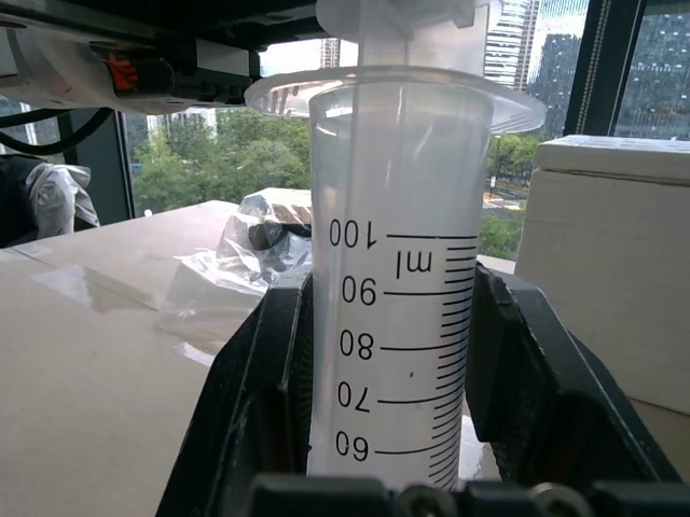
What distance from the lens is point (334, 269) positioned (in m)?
0.081

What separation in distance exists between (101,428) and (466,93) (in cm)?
29.3

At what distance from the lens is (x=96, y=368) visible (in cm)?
32.8

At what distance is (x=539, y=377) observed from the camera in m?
0.061

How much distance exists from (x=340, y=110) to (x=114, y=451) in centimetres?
25.9

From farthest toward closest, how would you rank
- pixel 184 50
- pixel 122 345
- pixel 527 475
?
1. pixel 122 345
2. pixel 184 50
3. pixel 527 475

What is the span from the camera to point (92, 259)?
1.782 ft

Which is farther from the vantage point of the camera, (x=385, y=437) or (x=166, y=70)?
(x=166, y=70)

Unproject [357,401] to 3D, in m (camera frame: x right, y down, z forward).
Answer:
(0.004, 0.028, 0.083)

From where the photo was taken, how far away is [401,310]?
0.077m

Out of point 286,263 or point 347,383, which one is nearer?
point 347,383

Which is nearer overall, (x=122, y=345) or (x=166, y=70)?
(x=166, y=70)

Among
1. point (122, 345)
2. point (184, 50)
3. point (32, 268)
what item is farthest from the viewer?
point (32, 268)

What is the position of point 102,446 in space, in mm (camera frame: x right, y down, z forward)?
(-142, 114, 254)

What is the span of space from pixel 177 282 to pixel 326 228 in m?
0.411

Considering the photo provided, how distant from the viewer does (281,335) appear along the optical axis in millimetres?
69

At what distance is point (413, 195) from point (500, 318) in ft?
0.084

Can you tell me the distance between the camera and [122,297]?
0.436 m

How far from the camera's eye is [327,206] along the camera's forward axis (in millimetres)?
81

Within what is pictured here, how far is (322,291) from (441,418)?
3.5 centimetres

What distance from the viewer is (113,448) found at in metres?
0.252

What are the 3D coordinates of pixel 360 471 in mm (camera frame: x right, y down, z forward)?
(4, 43, 86)
